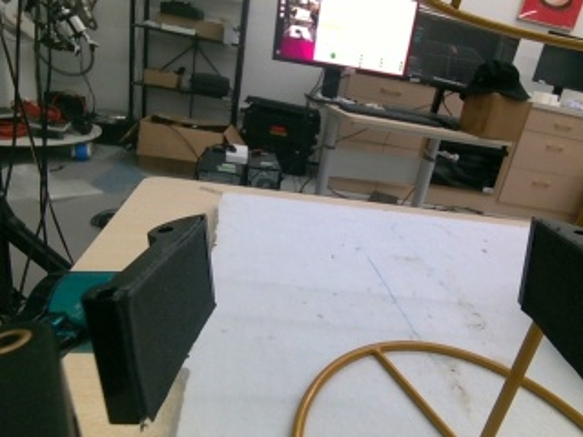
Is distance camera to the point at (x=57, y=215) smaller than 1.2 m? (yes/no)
no
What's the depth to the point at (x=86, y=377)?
0.20 m
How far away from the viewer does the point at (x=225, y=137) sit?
2.61 m
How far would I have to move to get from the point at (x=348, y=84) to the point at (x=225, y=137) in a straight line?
0.90 m
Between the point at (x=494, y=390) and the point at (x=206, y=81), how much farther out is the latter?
2.80 m
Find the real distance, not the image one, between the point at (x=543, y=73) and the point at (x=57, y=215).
3.46 m
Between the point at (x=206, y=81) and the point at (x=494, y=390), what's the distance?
3.11 m
